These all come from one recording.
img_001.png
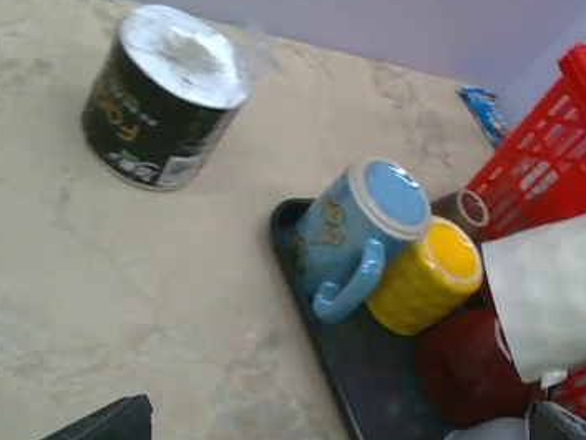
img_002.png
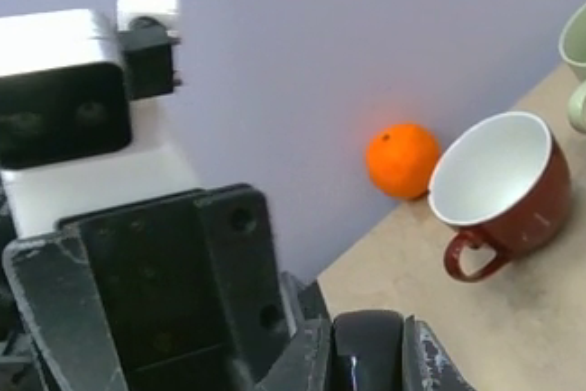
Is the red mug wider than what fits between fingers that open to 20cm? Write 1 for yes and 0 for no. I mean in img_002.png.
0
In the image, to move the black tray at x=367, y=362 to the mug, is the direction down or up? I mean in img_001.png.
up
